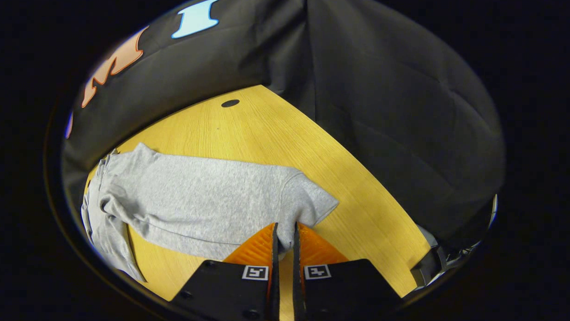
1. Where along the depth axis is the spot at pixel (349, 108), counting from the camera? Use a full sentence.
The z-distance from the camera to the spot at pixel (349, 108) is 0.515 m.
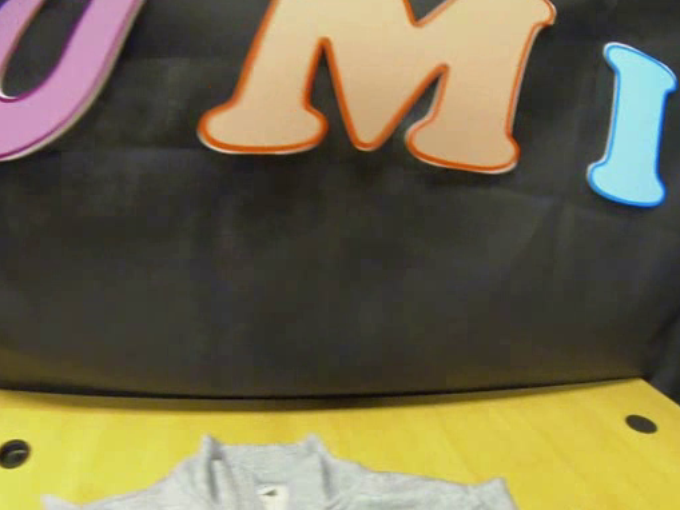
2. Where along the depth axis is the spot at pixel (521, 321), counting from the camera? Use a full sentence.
The z-distance from the camera to the spot at pixel (521, 321) is 0.462 m.
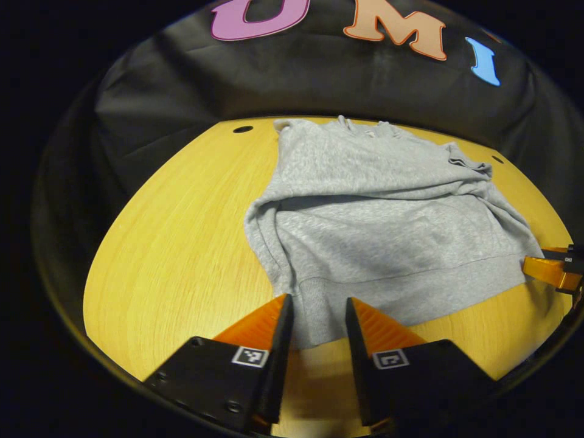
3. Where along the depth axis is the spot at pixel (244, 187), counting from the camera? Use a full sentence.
The z-distance from the camera to the spot at pixel (244, 187) is 0.259 m.
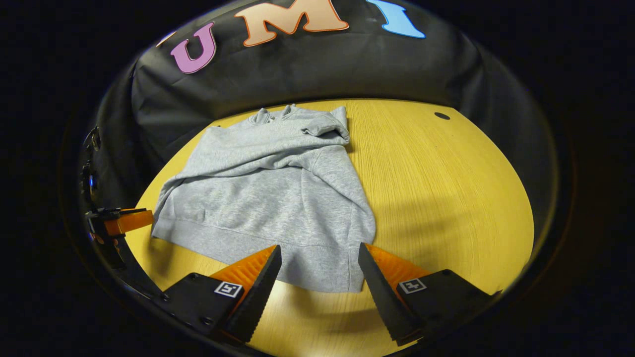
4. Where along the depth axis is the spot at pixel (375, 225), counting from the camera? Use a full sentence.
The z-distance from the camera to the spot at pixel (375, 225) is 0.160 m.
